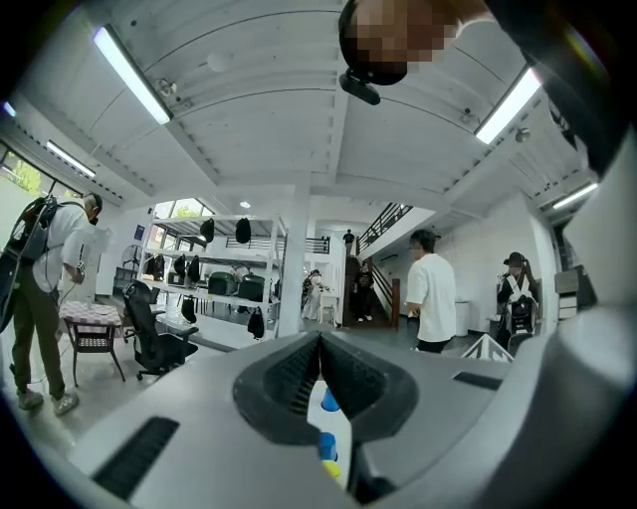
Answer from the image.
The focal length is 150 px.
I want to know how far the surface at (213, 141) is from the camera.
~150.3 centimetres
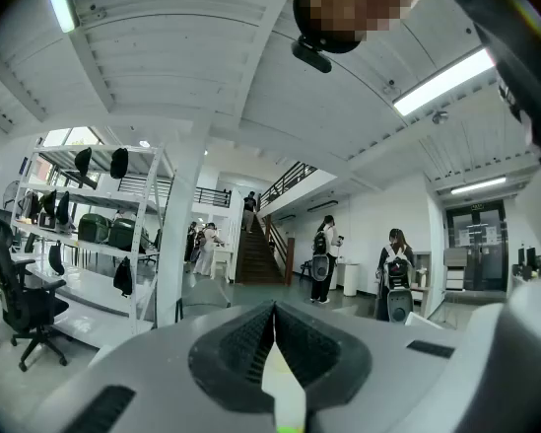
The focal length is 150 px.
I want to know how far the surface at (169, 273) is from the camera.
~127.4 centimetres
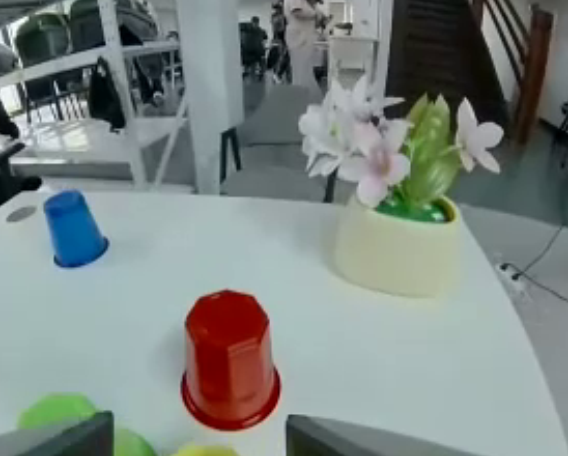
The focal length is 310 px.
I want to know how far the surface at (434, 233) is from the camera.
~28.9 centimetres
